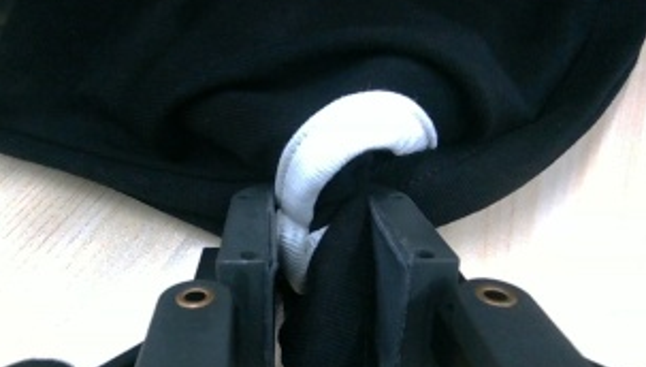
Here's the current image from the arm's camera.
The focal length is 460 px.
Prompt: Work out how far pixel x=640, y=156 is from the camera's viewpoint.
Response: 17 centimeters.

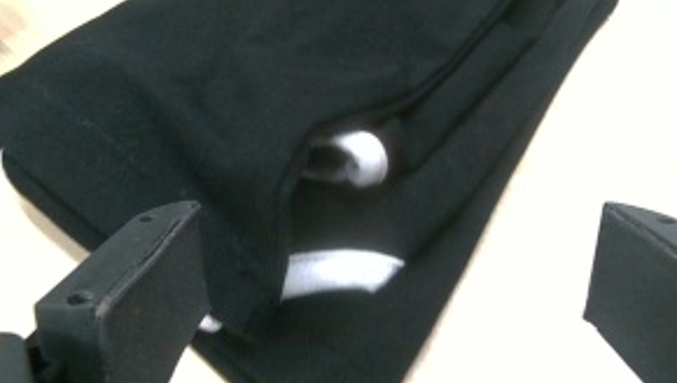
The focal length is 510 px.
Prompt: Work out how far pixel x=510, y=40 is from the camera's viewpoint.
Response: 18 centimeters.

